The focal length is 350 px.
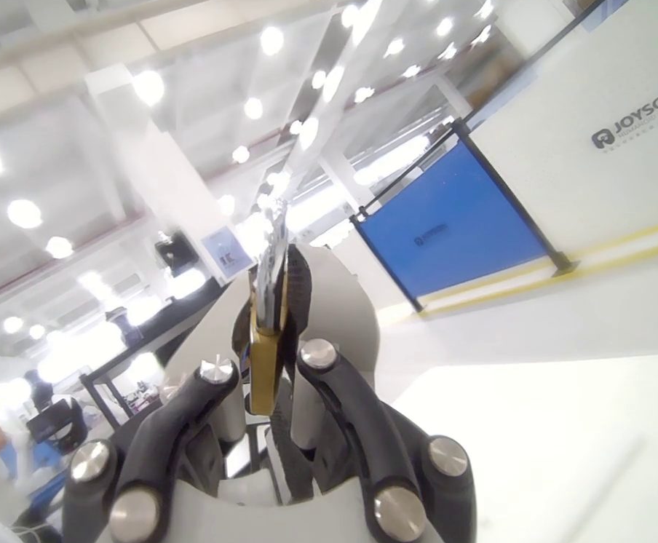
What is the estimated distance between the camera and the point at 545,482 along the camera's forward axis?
0.368 metres

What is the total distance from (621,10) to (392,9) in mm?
2739

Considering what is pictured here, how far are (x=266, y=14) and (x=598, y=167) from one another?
2450mm

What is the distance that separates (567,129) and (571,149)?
0.111 m

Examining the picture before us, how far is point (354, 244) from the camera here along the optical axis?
4035 millimetres

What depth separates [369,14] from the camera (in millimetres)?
3640

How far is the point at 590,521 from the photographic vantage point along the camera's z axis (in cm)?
30.6

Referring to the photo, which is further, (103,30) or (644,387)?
(103,30)

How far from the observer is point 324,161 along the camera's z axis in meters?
5.677

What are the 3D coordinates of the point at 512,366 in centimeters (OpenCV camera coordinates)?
(29.6, 15.6, 60.3)

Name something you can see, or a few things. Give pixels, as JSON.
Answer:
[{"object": "brass lock", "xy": [264, 364]}, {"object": "shackle", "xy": [273, 258]}]

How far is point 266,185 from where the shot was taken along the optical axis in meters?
5.557

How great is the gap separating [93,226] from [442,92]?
210.65 inches

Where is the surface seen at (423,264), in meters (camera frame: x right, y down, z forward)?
(0.893, -0.057, 3.533)

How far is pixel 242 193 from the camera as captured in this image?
521.0 centimetres

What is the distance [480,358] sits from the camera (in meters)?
2.212

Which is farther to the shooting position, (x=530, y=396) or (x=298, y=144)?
(x=298, y=144)

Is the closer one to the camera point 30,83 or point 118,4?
point 30,83
